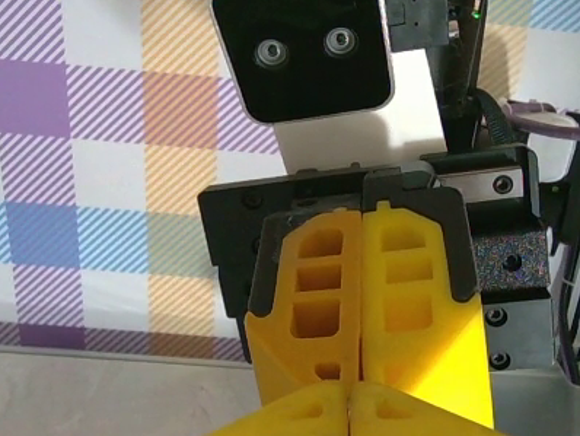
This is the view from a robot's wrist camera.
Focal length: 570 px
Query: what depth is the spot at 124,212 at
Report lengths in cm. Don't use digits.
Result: seventy-four centimetres
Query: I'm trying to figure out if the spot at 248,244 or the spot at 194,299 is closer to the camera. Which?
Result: the spot at 248,244
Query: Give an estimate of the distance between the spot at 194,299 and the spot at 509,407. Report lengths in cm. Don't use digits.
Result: forty-two centimetres
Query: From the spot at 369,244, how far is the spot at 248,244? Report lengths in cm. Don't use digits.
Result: five centimetres
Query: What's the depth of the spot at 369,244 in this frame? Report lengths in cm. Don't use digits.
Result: thirteen centimetres
